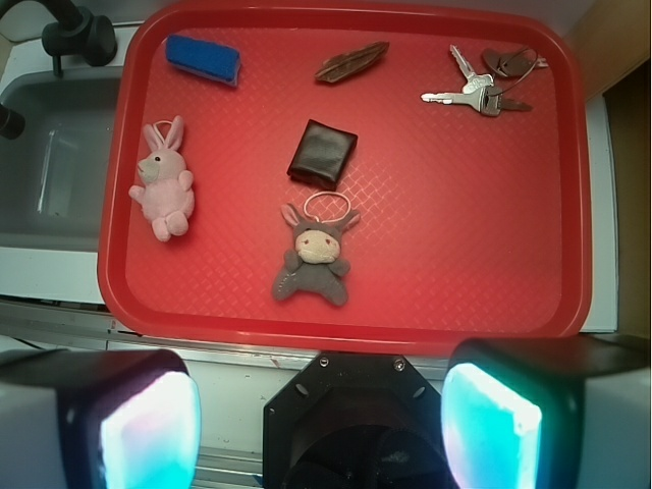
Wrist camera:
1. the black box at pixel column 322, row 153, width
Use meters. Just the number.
0.041
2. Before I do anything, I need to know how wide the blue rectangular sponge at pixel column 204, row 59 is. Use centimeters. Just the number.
3.2
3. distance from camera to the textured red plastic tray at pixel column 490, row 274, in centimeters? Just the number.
28.2
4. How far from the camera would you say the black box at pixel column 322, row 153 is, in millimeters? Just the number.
275
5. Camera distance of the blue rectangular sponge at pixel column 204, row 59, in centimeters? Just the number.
29.5
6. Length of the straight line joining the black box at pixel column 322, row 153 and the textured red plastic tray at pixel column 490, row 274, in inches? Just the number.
6.9
